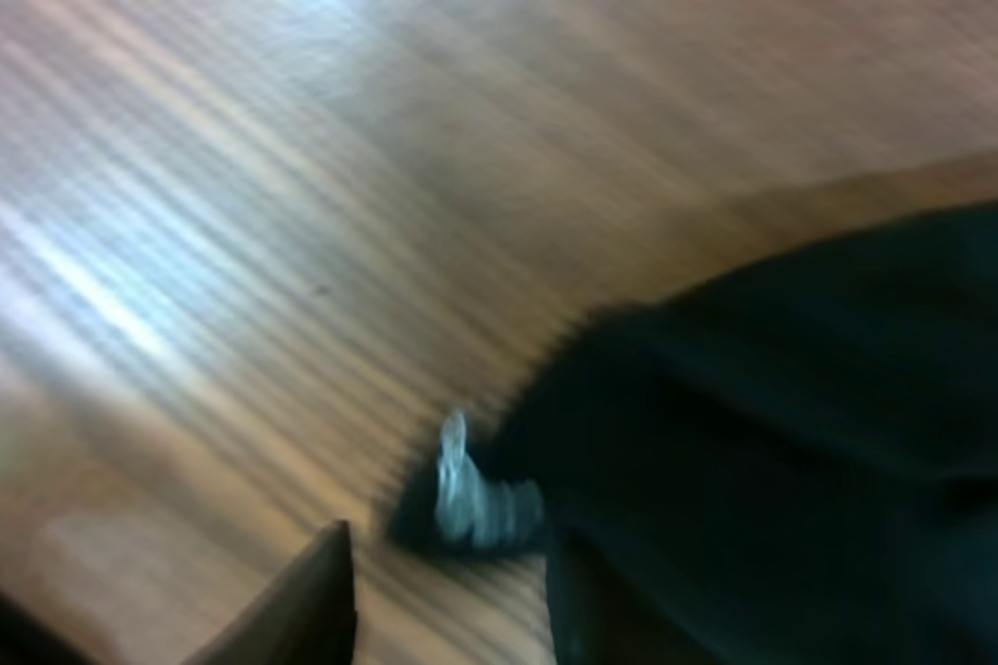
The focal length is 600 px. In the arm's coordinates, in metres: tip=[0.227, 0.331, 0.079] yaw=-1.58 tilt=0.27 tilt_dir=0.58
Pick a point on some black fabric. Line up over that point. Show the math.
Black fabric: at (784, 435)
Where the gripper would land: (509, 388)
Offset right in the image ≈ 0.074 m
Offset up in the image ≈ -0.005 m
Image right, in the arm's axes = (cos(yaw), sin(yaw)) = (cos(-1.58), sin(-1.58)) = (-0.009, -1.000)
Image up, in the arm's axes = (-sin(yaw), cos(yaw)) = (1.000, -0.009)
Move = offset right × image right + offset up × image up = 0.074 × (-0.009, -1.000) + (-0.005) × (1.000, -0.009) = (-0.006, -0.074) m
Target = tip + move = (0.227, 0.331) + (-0.006, -0.074) = (0.221, 0.257) m
Length of the move = √((-0.006)² + (-0.074)²) = 0.074 m
Lined up before moving (within 0.02 m)? 0.074 ≥ 0.02, so no
